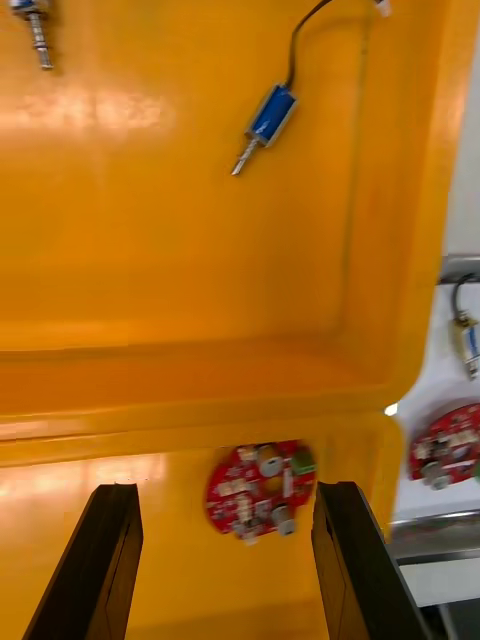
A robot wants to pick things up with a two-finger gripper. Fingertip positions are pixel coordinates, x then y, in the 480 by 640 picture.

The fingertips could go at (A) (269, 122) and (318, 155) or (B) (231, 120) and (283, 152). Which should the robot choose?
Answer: B

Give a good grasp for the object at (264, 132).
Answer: [[230, 115], [285, 153]]

